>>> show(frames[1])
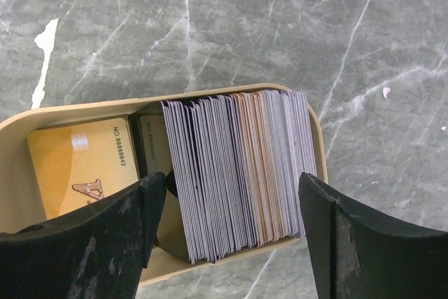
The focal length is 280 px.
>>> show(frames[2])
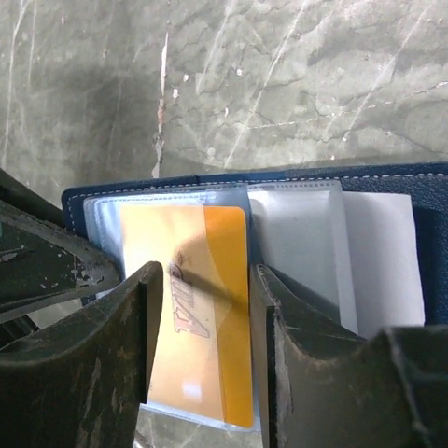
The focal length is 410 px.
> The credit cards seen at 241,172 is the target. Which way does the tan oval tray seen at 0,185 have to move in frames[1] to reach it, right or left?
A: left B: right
B: right
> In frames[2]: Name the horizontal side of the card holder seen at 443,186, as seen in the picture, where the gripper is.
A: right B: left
B: left
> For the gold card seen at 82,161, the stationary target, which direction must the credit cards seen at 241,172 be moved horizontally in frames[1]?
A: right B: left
B: left
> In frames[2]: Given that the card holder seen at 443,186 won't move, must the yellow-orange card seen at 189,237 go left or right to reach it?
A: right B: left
A: right
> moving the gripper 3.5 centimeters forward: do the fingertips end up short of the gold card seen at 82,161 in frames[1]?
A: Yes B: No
B: No
